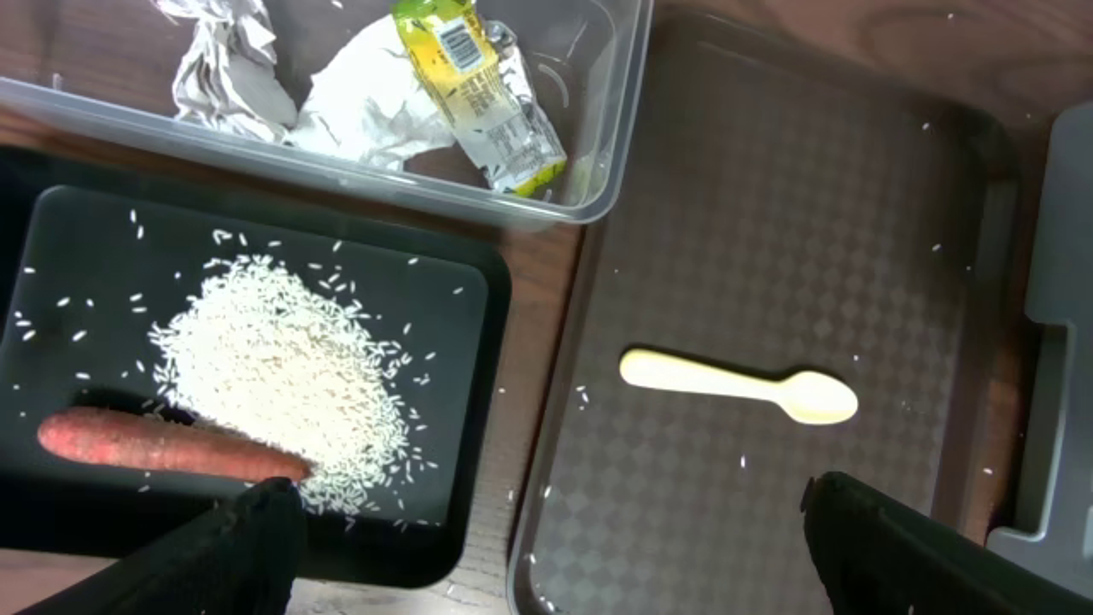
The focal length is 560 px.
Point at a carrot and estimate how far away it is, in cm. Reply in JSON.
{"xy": [96, 436], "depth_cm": 28.0}
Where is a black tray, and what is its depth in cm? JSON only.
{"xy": [81, 513], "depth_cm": 29.6}
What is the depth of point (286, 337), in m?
0.32
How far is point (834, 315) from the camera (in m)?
0.38
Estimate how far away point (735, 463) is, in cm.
36.1
